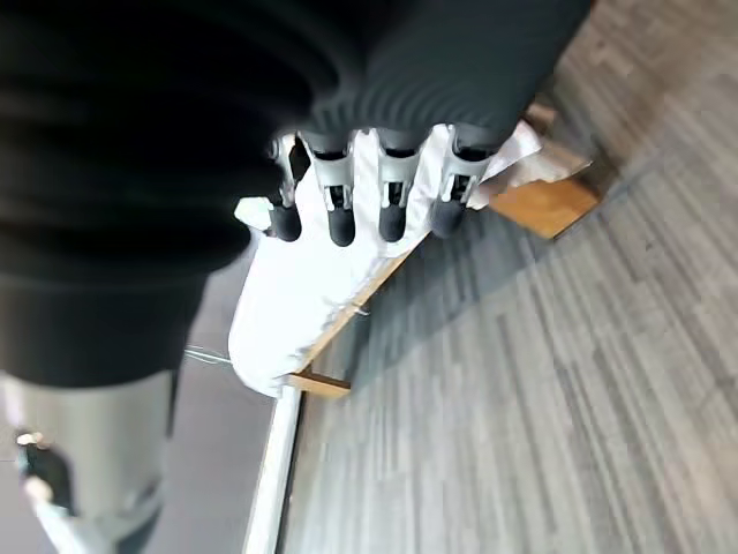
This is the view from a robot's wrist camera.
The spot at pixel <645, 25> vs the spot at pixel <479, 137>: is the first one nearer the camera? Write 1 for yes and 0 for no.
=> 0
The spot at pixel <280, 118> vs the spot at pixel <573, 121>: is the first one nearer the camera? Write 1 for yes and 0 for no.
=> 1
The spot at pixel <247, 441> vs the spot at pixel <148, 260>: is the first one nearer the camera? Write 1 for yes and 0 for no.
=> 0
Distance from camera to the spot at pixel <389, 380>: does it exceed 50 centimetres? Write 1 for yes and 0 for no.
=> 1
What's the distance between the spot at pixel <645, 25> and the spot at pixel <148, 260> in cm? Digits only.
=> 116.3
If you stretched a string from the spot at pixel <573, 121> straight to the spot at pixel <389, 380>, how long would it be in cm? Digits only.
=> 92.1
